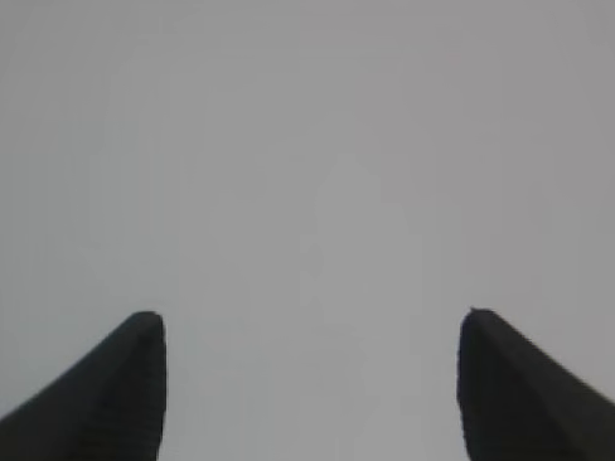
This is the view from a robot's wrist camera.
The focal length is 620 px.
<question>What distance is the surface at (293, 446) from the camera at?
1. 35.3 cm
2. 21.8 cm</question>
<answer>1</answer>
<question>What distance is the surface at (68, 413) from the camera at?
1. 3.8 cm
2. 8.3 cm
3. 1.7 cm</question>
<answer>2</answer>
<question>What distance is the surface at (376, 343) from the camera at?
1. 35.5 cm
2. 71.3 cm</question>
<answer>1</answer>
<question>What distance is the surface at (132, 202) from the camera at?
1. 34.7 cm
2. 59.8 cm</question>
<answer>1</answer>
